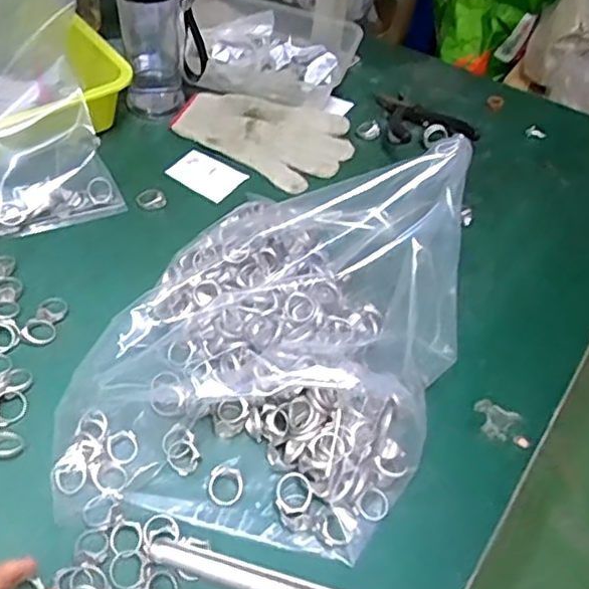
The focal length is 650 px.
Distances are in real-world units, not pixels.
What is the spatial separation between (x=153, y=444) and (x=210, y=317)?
0.108 m

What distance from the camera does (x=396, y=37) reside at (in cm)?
221.0

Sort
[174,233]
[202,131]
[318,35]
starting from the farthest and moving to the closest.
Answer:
[318,35] > [202,131] > [174,233]

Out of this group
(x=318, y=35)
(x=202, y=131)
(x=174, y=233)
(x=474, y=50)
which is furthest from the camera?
(x=474, y=50)

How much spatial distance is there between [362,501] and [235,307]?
6.89 inches

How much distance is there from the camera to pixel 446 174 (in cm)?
48.7

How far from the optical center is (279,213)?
581 mm

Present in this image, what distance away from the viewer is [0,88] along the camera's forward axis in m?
0.711

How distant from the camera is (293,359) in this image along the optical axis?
500mm

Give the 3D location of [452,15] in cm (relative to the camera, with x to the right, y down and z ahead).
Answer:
(42.2, -74.8, 174.4)

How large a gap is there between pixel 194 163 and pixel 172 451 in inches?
13.71

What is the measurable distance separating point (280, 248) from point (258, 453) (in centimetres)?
18.5

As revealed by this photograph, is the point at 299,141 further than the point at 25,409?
Yes

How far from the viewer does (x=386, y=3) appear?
2167 millimetres

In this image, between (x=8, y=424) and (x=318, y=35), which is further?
(x=318, y=35)

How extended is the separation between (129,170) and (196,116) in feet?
0.358

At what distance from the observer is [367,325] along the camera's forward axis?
53.6 centimetres

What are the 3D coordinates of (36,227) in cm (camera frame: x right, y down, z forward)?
(-25.0, -6.5, 61.1)

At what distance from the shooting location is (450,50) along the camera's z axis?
1.737 metres

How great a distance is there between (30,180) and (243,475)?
14.37 inches

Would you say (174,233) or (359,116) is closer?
(174,233)

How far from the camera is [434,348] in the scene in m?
0.493

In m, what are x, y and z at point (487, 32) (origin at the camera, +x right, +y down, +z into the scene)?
(0.495, -0.673, 1.677)
